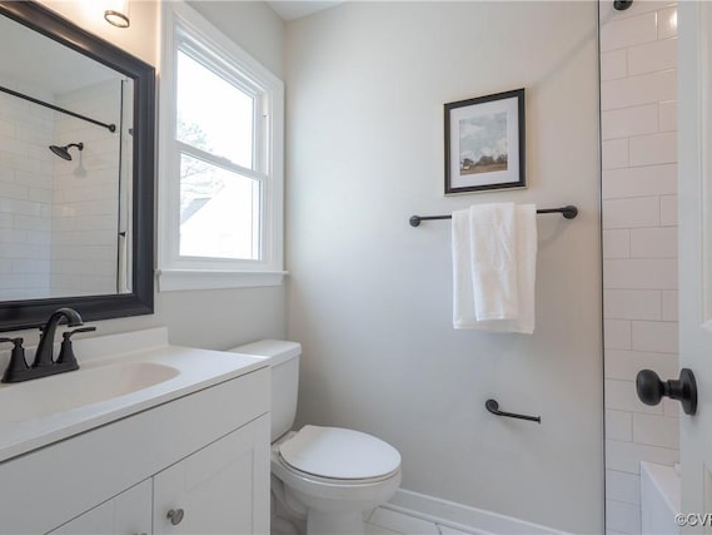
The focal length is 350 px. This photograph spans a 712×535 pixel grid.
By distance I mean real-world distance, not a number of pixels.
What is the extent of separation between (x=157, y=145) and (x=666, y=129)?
182cm

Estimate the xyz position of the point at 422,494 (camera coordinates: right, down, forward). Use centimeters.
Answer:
(30, 103, 161)

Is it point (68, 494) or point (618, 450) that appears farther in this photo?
point (618, 450)

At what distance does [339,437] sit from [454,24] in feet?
6.10

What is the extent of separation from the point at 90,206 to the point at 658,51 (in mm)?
2006

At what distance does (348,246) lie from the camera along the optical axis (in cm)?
178

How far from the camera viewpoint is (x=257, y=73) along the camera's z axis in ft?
5.70

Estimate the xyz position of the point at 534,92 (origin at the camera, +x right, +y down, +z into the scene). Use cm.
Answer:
(73, -71, 144)

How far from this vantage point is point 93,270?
1.10 m

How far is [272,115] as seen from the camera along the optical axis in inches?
72.7

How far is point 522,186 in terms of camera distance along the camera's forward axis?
1450 mm

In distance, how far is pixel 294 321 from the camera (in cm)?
190

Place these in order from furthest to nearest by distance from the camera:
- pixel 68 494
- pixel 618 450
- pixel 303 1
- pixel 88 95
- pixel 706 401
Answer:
pixel 303 1 → pixel 618 450 → pixel 88 95 → pixel 68 494 → pixel 706 401

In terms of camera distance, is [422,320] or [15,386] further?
[422,320]

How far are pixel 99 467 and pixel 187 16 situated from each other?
1526 millimetres

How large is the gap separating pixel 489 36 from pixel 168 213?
1513 mm

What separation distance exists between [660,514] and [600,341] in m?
0.55

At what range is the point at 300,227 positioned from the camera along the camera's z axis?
1.89 metres

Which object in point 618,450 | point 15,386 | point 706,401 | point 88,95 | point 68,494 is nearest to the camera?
point 706,401

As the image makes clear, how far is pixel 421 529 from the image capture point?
5.00ft

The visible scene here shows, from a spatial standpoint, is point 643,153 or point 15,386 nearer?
point 15,386

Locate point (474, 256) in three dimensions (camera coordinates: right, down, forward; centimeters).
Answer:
(47, -4, 140)

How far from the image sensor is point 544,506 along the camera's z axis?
1.41 meters
